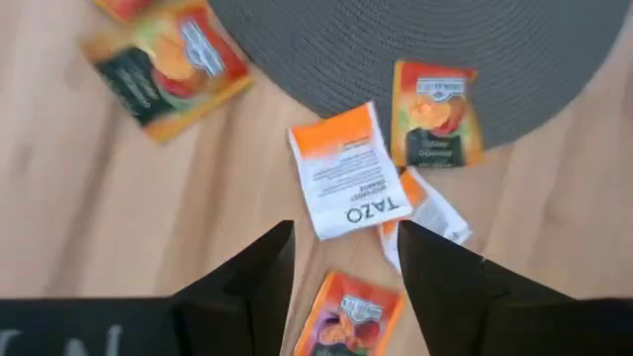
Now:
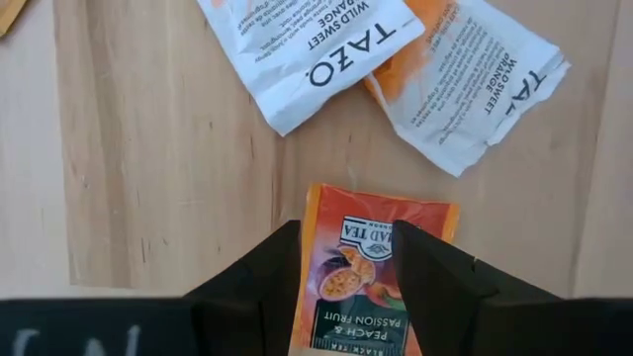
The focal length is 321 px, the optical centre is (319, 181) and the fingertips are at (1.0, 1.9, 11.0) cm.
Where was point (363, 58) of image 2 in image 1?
[379, 215]
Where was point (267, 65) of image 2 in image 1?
[324, 200]
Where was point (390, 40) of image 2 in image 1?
[395, 210]
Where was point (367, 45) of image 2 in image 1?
[382, 208]
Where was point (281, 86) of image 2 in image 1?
[329, 214]
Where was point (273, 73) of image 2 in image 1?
[326, 206]
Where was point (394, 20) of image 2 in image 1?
[398, 200]
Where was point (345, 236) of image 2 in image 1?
[342, 306]
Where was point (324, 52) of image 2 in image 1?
[358, 203]
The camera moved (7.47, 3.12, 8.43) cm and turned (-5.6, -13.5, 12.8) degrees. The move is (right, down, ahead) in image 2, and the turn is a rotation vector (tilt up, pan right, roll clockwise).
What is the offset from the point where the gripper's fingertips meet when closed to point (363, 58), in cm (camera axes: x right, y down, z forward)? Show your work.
Same point in image 1: (379, 215)
Lens distortion: small
Without the rotation = (379, 215) rotated by (5.6, 13.5, -12.8) degrees = (465, 161)
Disparity in y = 161 - 58 = 103 px
Pixels from centre = 161 - 181 = -20 px
Depth = (focal length × move down - pixels from centre × move ahead) / disparity = (321 × 3.12 - (-20) × 8.43) / 103 = (1001.52 - (-168.6)) / 103 = 1170.12 / 103 = 11.4 cm
Right of the camera = (x - centre x) × depth / focal length = (363 - 319) × 11.4 / 321 = 1.6 cm
Down from the camera = (y - centre y) × depth / focal length = (58 - 181) × 11.4 / 321 = -4.4 cm
Offset = (right, down, depth) - fingertips = (1.6, -4.4, 11.4) - (1.0, 1.9, 11.0) = (0.6, -6.3, 0.4) cm
If I closed now, would that point be between the fingertips? no
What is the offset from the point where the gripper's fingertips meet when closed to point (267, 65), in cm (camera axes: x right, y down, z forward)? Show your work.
Same point in image 1: (324, 200)
Lens distortion: small
Without the rotation = (324, 200) rotated by (5.6, 13.5, -12.8) degrees = (401, 159)
Disparity in x = 401 - 267 = 134 px
Pixels from centre = 401 - 319 = 82 px
Depth = (focal length × move right - pixels from centre × move ahead) / disparity = (321 × 7.47 - 82 × 8.43) / 134 = (2397.87 - 691.26) / 134 = 1706.61 / 134 = 12.7 cm
Right of the camera = (x - centre x) × depth / focal length = (267 - 319) × 12.7 / 321 = -2.1 cm
Down from the camera = (y - centre y) × depth / focal length = (65 - 181) × 12.7 / 321 = -4.6 cm
Offset = (right, down, depth) - fingertips = (-2.1, -4.6, 12.7) - (1.0, 1.9, 11.0) = (-3.1, -6.5, 1.7) cm
If I closed now, would that point be between the fingertips? no
